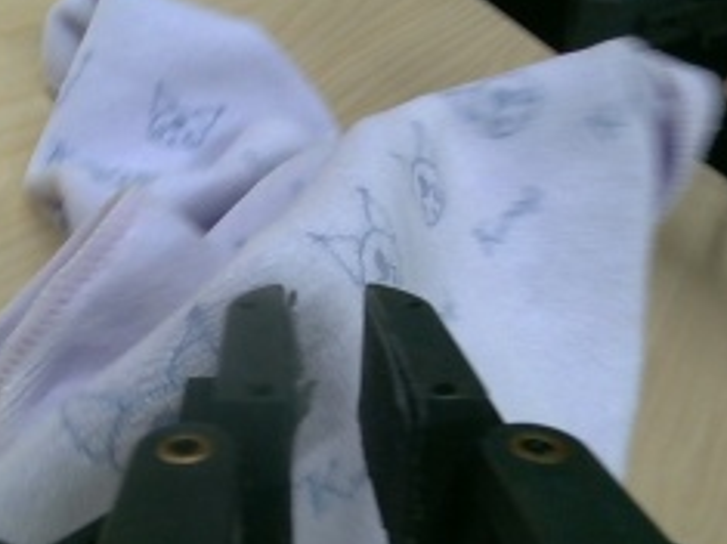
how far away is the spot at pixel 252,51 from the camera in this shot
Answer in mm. 261 mm
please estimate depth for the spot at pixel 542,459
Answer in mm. 70 mm
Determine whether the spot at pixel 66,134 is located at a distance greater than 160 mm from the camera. Yep
